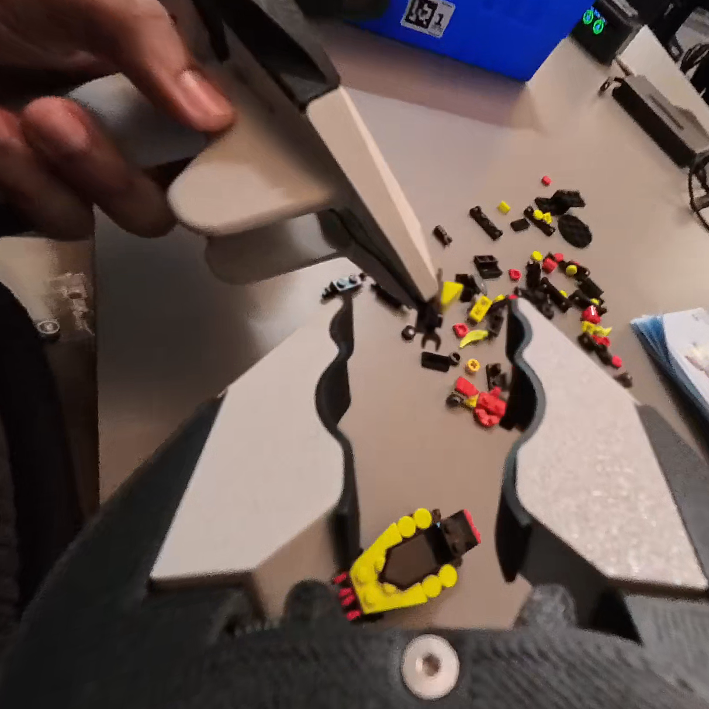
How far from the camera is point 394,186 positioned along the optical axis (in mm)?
141

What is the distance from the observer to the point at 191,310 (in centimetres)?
23.5

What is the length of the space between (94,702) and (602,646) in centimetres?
5.5

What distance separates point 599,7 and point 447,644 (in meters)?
0.71

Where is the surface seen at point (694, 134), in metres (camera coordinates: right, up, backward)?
(0.406, 0.262, -0.491)

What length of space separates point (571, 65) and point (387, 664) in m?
0.65

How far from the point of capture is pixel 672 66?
2.098ft

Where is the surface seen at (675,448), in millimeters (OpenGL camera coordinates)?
(56, -16, -74)

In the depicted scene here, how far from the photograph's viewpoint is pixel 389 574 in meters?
0.18

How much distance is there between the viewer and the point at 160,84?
0.452 ft

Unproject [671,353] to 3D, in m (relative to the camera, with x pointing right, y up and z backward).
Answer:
(0.225, 0.000, -0.299)

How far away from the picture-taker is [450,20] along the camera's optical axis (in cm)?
39.1

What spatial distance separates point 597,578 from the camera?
5.9cm

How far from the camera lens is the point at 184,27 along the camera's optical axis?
16.0 cm

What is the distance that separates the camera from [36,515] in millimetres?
185
